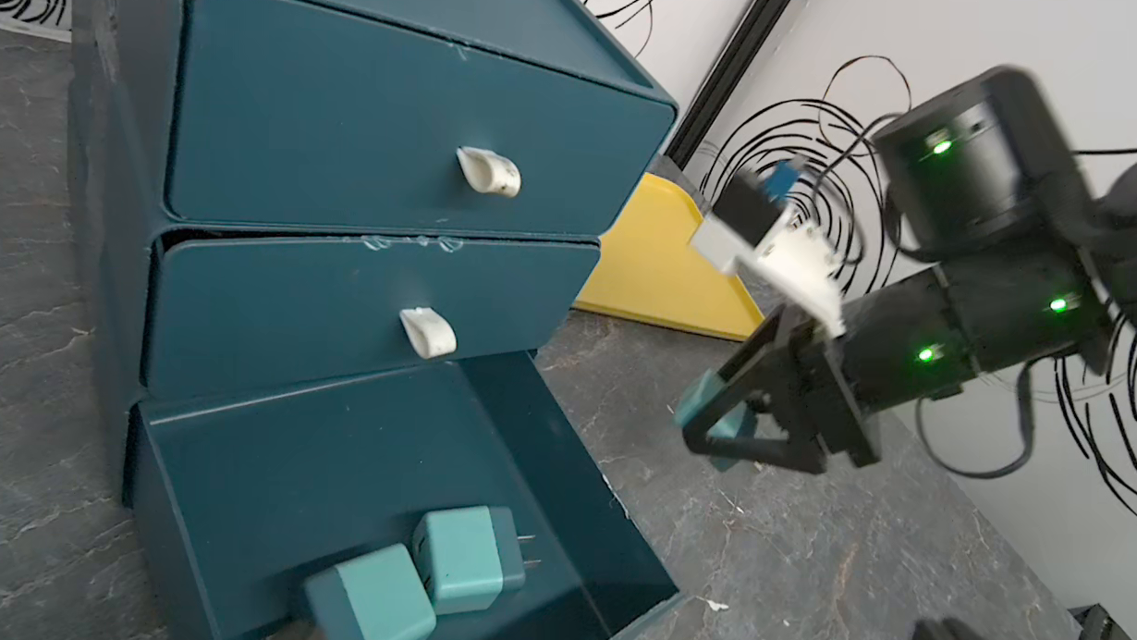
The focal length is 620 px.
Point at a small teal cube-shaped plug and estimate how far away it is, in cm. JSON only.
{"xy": [467, 541], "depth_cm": 30.1}
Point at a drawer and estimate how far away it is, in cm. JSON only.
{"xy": [331, 106], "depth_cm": 18.5}
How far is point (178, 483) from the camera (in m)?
0.275
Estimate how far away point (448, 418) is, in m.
0.376
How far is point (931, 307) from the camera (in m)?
0.301
